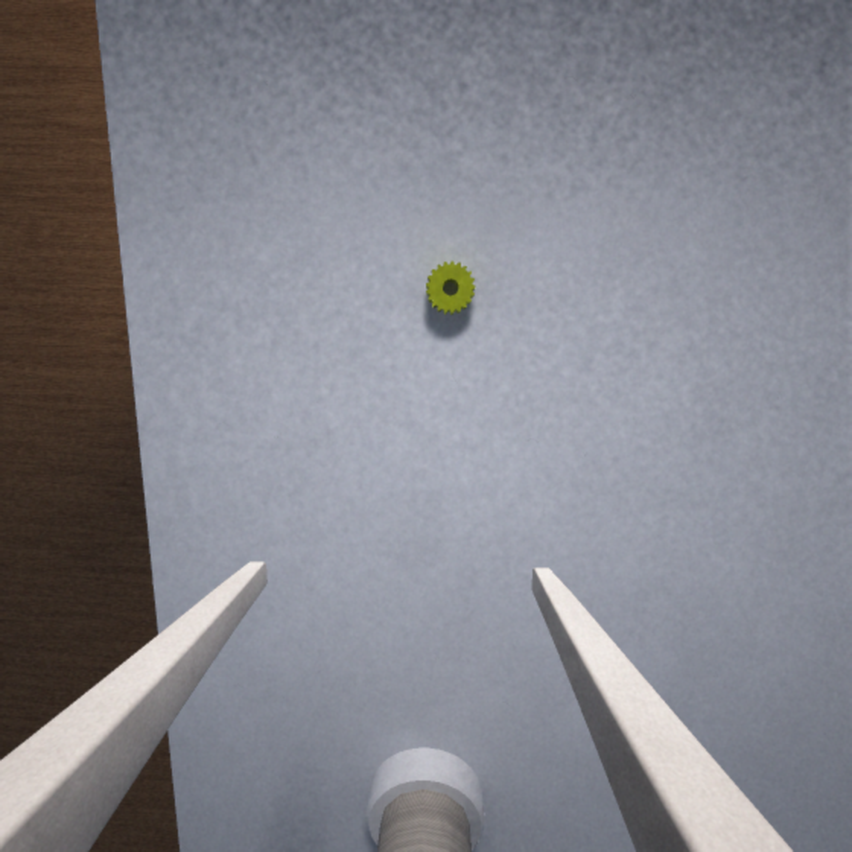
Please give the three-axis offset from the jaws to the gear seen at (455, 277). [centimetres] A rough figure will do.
Right 3 centimetres, up 12 centimetres, forward 11 centimetres
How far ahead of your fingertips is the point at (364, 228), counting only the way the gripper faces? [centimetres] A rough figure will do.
12 centimetres
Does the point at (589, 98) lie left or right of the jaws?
Right
